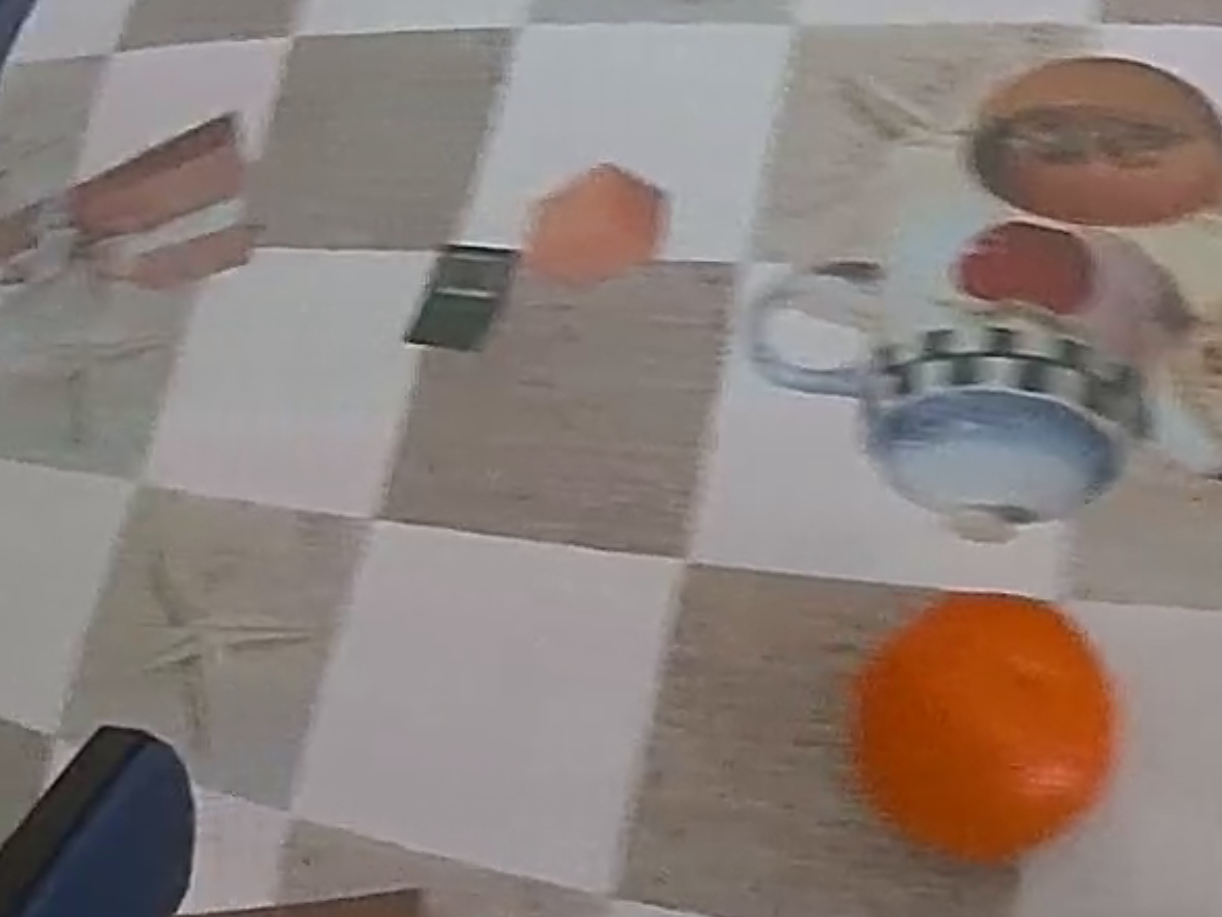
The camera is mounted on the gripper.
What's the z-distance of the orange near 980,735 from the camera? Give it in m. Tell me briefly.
The estimated depth of the orange near 980,735 from the camera is 0.167 metres.
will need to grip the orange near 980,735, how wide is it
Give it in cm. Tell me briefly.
The orange near 980,735 measures 3.7 centimetres across.
